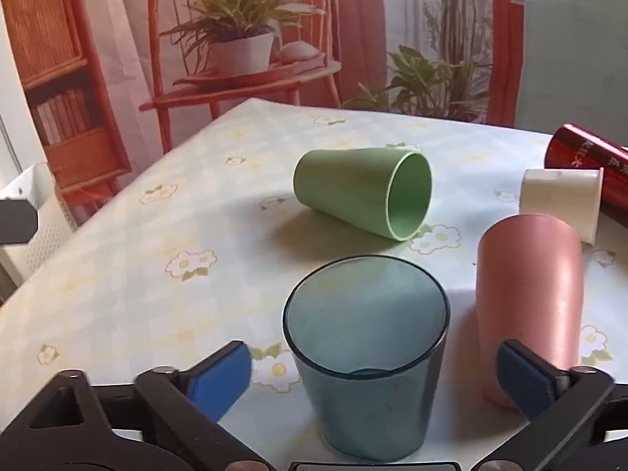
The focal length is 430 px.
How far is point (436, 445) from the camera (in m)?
0.212
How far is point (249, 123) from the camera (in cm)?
56.8
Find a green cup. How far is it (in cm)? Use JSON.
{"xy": [366, 191], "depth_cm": 31.6}
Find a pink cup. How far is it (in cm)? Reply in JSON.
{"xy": [530, 303], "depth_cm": 21.7}
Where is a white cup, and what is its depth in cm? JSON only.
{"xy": [562, 199], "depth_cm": 31.0}
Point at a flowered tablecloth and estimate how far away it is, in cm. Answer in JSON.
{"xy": [124, 257], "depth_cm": 34.9}
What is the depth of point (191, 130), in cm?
89.7
